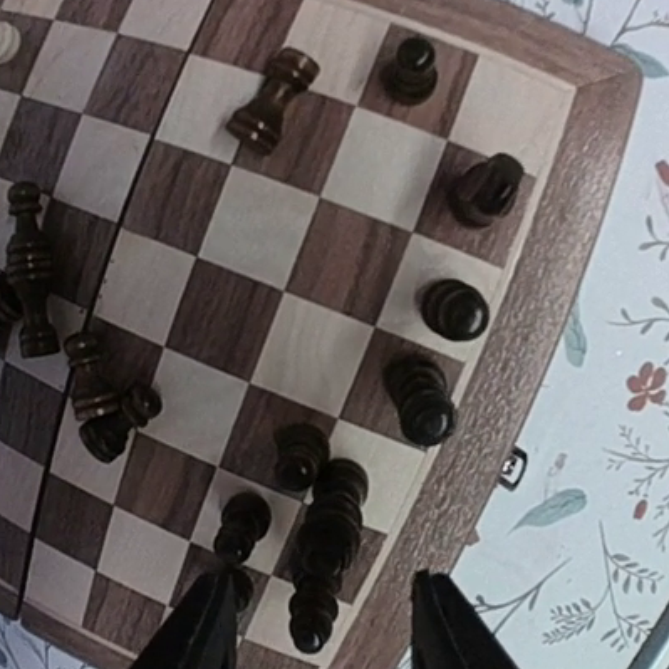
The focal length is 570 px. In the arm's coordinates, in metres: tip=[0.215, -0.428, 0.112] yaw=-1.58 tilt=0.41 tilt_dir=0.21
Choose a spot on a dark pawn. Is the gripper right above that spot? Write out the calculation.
Dark pawn: at (290, 72)
Where the gripper would land: (341, 506)
Offset right in the image ≈ -0.015 m
Offset up in the image ≈ 0.118 m
Image right, in the arm's axes = (cos(yaw), sin(yaw)) = (cos(-1.58), sin(-1.58)) = (-0.009, -1.000)
Image up, in the arm's axes = (-sin(yaw), cos(yaw)) = (1.000, -0.009)
Move = offset right × image right + offset up × image up = -0.015 × (-0.009, -1.000) + 0.118 × (1.000, -0.009) = (0.118, 0.014) m
New position = tip + move = (0.215, -0.428) + (0.118, 0.014) = (0.333, -0.414) m
Length of the move = √(0.118² + 0.014²) = 0.119 m
Lined up (within 0.02 m)? 0.119 ≥ 0.02, so no
